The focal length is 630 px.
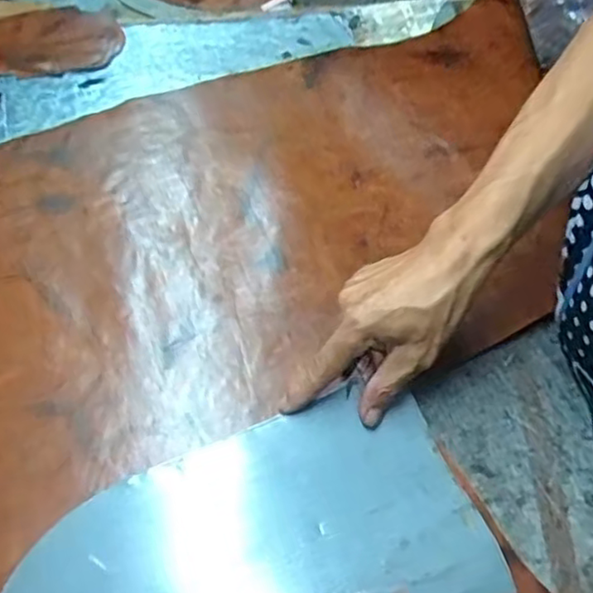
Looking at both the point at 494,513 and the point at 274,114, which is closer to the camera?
the point at 494,513

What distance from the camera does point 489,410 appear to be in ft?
1.51

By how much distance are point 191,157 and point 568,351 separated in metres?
0.37

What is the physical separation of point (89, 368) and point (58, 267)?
0.340 feet

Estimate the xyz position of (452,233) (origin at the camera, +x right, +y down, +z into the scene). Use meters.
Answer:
(0.101, -0.041, 0.420)

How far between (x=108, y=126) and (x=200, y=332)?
0.27m

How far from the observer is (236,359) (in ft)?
1.57

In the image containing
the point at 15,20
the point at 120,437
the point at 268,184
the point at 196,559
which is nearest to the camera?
the point at 196,559

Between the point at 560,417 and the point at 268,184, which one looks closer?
the point at 560,417

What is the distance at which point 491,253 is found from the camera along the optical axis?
16.17 inches

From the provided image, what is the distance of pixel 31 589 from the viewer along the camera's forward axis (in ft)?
1.26

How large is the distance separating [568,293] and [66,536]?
1.195 ft

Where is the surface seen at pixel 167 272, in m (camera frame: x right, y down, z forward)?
(-0.108, -0.020, 0.521)

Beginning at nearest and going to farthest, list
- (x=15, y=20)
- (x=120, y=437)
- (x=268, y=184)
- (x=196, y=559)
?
1. (x=196, y=559)
2. (x=120, y=437)
3. (x=268, y=184)
4. (x=15, y=20)

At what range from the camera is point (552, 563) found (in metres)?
0.40

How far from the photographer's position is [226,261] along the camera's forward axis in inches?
20.98

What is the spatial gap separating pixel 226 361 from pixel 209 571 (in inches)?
5.93

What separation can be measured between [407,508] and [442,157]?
1.018 ft

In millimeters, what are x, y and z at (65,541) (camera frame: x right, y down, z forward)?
(-152, 161, 401)

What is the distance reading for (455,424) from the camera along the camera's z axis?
0.46m

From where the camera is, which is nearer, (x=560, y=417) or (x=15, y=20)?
(x=560, y=417)

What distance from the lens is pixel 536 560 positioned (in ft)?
1.32

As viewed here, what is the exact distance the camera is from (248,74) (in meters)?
0.67
